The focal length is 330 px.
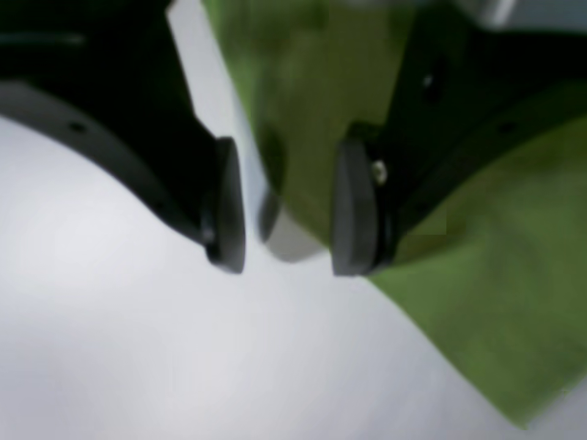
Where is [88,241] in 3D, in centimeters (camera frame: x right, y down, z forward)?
(-8.3, 0.9, 13.4)

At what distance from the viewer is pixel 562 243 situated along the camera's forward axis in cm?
12.8

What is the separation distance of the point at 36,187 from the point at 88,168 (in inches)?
0.91

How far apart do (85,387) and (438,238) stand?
0.513 ft

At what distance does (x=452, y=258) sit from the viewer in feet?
0.424

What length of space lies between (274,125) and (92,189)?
78 millimetres

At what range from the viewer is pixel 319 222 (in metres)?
0.128

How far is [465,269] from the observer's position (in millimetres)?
129

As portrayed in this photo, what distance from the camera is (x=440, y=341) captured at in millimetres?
129

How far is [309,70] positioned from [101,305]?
4.93 inches

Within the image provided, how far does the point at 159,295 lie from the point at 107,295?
21mm

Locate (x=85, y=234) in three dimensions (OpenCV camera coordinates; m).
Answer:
(-0.084, 0.006, 0.134)

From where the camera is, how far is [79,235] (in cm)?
13.4

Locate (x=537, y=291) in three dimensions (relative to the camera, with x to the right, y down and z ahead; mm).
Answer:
(93, 27, 128)

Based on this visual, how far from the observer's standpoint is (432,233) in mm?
130

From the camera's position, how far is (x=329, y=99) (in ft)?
0.411

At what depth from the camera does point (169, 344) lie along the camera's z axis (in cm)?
13.4

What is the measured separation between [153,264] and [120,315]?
25 mm
